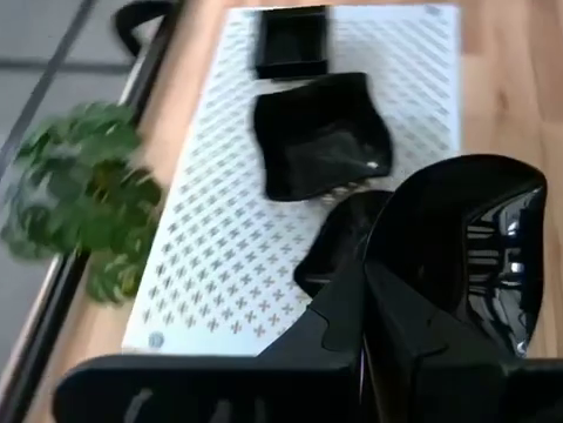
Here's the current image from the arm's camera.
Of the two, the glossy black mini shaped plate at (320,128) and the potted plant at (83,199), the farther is the potted plant.
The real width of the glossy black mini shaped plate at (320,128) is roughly 86 mm.
